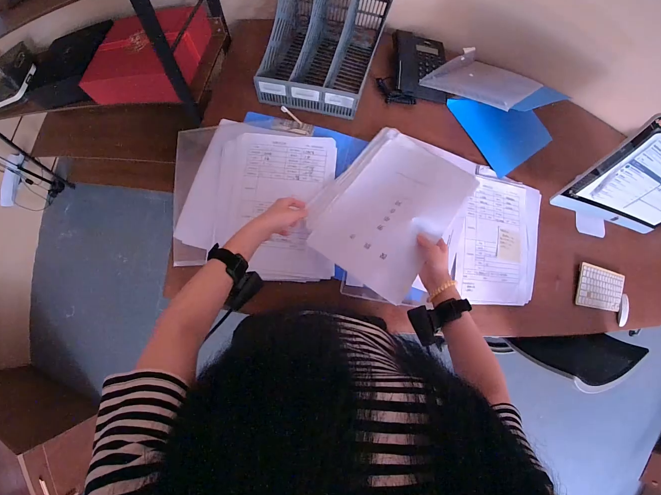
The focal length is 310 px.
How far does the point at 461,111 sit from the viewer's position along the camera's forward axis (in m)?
0.66

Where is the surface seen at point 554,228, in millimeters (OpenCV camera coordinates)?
(623, -47, 686)

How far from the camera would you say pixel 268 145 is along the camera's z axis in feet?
2.02

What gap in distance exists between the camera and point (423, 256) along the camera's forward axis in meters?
0.54

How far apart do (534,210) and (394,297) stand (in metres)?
0.47

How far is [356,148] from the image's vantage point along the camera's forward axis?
64.7cm

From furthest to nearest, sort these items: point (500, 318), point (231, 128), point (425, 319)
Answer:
point (500, 318) → point (231, 128) → point (425, 319)

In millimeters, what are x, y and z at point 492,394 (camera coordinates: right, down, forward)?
(237, 213, 364)

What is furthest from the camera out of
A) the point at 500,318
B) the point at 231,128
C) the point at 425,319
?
the point at 500,318

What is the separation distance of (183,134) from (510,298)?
845 mm

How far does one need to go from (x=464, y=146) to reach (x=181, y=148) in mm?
660

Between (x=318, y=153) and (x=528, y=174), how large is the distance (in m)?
0.59

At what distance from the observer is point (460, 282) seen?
0.62 m

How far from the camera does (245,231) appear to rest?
1.488 feet

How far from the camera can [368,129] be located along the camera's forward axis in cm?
65.6

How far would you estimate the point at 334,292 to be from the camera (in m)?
0.61

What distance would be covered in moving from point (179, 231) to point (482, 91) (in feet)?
2.41

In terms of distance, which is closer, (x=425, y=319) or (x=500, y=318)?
(x=425, y=319)

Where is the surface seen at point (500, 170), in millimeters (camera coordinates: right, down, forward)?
(427, -187, 666)

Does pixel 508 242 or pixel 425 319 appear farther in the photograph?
pixel 508 242

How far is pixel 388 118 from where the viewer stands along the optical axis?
653 millimetres

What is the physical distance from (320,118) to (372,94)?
14.4 centimetres
